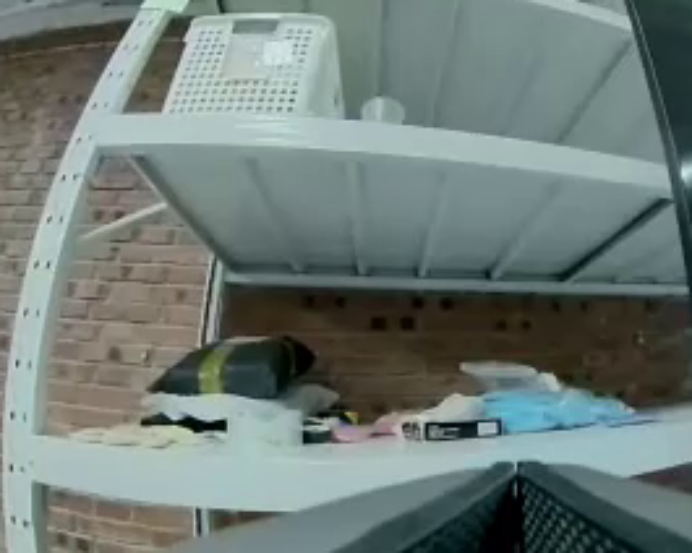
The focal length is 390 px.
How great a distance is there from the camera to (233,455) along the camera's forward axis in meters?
0.462

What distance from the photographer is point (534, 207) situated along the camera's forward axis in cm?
65.4

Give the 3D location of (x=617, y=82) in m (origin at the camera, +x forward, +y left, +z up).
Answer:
(0.761, -0.638, 0.509)

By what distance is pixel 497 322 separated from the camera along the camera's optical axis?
109.9 cm

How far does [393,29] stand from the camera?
803mm

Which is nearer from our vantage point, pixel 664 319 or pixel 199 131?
pixel 199 131

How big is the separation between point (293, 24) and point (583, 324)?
3.651 ft

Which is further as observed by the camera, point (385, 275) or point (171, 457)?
point (385, 275)

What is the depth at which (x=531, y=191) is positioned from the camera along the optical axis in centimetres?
60.2

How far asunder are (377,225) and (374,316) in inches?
15.26

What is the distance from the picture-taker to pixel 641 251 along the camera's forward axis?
2.544 feet

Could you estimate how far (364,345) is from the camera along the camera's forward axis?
1105 millimetres

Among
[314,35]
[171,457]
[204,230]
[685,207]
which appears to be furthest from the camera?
[204,230]

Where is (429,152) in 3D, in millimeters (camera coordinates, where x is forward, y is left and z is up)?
(512, -104, 167)

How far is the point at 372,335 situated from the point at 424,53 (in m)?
0.740

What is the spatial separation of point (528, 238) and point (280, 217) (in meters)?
0.521

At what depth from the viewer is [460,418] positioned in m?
0.606

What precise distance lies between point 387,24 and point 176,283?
0.893m

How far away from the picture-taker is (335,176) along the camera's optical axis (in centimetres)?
63.0

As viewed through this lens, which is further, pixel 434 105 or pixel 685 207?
pixel 434 105

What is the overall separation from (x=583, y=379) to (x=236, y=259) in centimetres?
104.7

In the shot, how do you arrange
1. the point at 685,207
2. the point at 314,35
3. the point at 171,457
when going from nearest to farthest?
the point at 685,207, the point at 171,457, the point at 314,35

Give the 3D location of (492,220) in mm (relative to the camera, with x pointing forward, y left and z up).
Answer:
(727, -277, 112)
